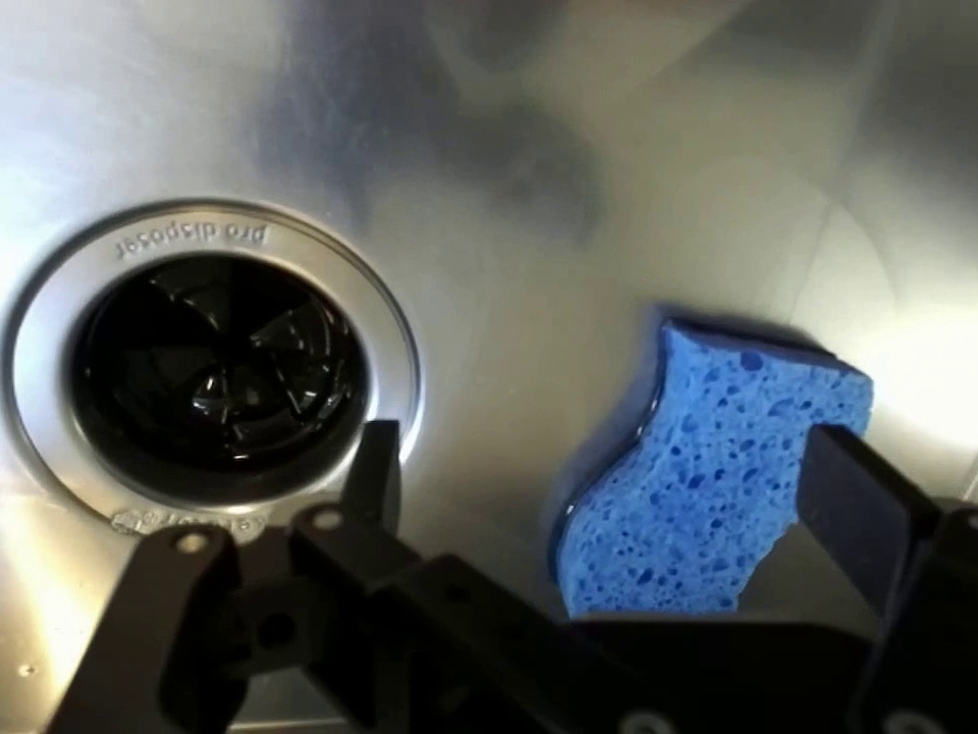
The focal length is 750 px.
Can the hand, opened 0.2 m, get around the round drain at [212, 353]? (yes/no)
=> yes
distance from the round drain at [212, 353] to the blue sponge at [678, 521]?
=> about 0.167 m
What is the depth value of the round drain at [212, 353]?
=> about 0.252 m
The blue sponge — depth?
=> about 0.250 m
